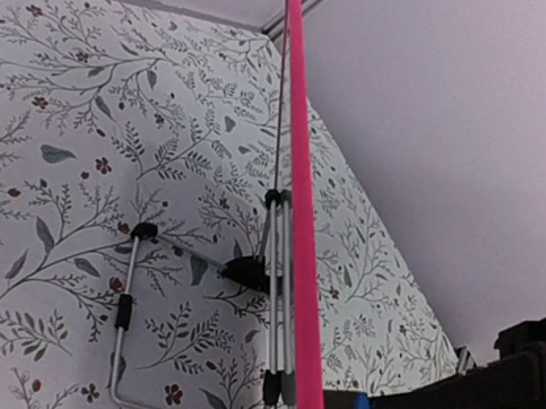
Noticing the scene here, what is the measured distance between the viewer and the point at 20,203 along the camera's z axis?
0.970 feet

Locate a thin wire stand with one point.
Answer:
[125,313]

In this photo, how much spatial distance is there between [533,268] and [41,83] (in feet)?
2.497

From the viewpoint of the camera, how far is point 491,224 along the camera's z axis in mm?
707

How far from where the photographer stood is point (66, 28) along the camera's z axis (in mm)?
419

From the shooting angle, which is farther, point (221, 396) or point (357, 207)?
point (357, 207)

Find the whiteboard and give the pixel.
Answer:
(296, 182)

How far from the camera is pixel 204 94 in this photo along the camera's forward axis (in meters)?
0.549

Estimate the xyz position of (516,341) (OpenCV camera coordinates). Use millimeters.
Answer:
(112, 63, 179)

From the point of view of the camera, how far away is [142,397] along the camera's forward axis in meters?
0.291

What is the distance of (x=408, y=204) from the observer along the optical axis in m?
0.785

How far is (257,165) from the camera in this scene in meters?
0.560

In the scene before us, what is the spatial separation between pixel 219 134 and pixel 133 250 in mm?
221

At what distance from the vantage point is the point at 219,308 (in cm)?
39.2

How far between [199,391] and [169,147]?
241 mm

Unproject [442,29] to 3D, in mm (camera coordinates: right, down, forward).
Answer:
(287, -307, 699)

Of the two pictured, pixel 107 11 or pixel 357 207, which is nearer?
pixel 107 11

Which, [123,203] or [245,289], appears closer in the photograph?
[123,203]

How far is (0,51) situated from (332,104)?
61.5cm
